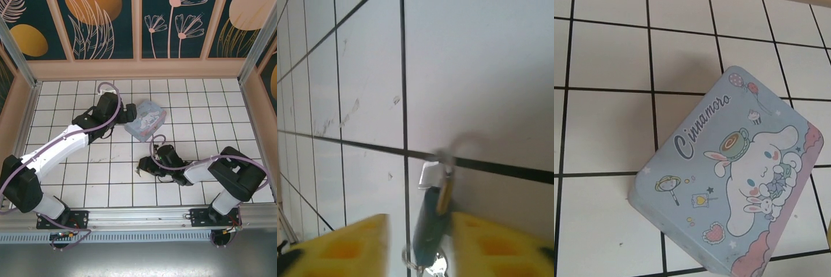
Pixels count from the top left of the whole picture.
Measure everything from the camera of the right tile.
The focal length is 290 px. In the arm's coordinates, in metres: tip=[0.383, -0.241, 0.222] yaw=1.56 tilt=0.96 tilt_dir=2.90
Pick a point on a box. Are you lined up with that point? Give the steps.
Box: pixel (729, 174)
Spot straight below the gripper: (618, 247)
Offset right in the image ≈ 0.082 m
Offset up in the image ≈ 0.058 m
Image right, in the arm's axes = (cos(yaw), sin(yaw)) = (cos(1.56), sin(1.56)) = (0.011, 1.000)
Image up, in the arm's axes = (-sin(yaw), cos(yaw)) = (-1.000, 0.011)
Move = offset right × image right + offset up × image up = 0.082 × (0.011, 1.000) + 0.058 × (-1.000, 0.011) = (-0.057, 0.083) m
Goal = tip + move = (0.383, -0.241) + (-0.057, 0.083) = (0.326, -0.158) m
Length of the move = √((-0.057)² + 0.083²) = 0.101 m
Lined up (within 0.02 m)? 0.101 ≥ 0.02, so no
